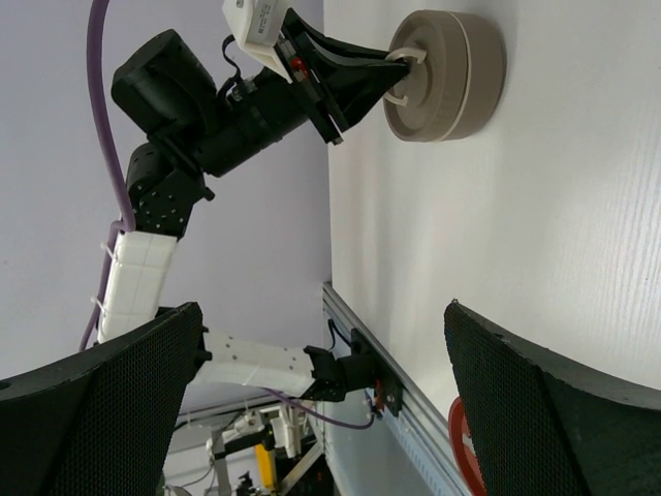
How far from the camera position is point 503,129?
0.36 m

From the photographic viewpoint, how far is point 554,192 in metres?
0.32

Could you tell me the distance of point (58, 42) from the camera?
0.69m

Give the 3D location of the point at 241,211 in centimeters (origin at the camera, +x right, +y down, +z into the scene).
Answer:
(-19.3, -8.7, 87.8)

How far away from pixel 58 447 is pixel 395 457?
742 mm

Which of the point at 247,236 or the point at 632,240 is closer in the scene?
the point at 632,240

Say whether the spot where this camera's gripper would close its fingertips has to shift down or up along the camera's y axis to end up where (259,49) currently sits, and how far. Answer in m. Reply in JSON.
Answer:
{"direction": "up", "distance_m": 0.169}

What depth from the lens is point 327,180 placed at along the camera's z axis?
91.8 cm

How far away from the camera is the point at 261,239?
91.3 centimetres

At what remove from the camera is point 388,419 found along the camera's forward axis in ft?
2.34

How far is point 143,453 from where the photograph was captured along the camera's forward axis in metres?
0.10

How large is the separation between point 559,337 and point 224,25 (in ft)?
2.49

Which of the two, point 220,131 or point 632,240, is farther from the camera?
point 220,131

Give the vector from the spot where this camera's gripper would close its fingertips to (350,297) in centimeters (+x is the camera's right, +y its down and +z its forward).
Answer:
(4.5, 7.4, 68.8)

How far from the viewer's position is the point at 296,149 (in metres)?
0.87

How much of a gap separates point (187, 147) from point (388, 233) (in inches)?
13.60

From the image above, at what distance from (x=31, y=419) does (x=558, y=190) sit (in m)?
0.35

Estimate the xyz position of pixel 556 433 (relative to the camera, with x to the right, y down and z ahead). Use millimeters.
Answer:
(43, 35, 76)

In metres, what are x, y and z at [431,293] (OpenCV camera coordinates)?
(0.130, 0.055, 0.523)

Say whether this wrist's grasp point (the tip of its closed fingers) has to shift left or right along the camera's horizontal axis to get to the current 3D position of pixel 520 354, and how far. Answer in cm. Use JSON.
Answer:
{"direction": "right", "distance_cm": 4.8}

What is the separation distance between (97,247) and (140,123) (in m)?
0.58

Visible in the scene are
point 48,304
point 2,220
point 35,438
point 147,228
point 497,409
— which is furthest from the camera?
point 48,304

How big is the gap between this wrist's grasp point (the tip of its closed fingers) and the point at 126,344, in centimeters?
6.9

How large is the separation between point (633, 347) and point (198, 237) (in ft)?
2.54

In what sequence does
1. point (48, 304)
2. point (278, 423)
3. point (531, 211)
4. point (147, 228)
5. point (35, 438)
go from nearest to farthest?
point (35, 438)
point (531, 211)
point (147, 228)
point (48, 304)
point (278, 423)

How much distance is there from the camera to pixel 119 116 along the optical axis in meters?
0.75
